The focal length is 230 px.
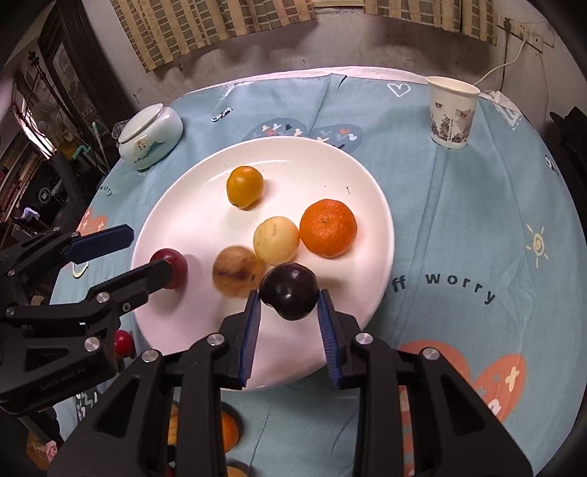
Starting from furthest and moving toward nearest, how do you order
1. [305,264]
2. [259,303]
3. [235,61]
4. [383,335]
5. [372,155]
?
[235,61] > [372,155] > [305,264] > [383,335] > [259,303]

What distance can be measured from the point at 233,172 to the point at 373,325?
185 millimetres

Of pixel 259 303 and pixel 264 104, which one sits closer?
pixel 259 303

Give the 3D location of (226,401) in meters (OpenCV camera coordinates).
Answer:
(-0.053, 0.132, 0.144)

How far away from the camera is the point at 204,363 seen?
0.062 meters

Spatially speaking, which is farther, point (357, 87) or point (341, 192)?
point (357, 87)

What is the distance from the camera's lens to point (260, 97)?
0.356 meters

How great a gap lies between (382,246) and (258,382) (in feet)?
0.409

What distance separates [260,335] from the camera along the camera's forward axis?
162mm

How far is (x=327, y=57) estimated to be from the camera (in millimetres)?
666

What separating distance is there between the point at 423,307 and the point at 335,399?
95mm

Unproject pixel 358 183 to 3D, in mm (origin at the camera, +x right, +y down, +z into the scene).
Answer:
(61, -50, 193)

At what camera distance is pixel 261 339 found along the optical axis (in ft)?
0.525

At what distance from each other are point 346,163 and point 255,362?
188mm

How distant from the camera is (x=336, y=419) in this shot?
0.401 ft

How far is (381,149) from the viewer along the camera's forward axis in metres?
0.232

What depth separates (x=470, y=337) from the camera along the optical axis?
12.2cm
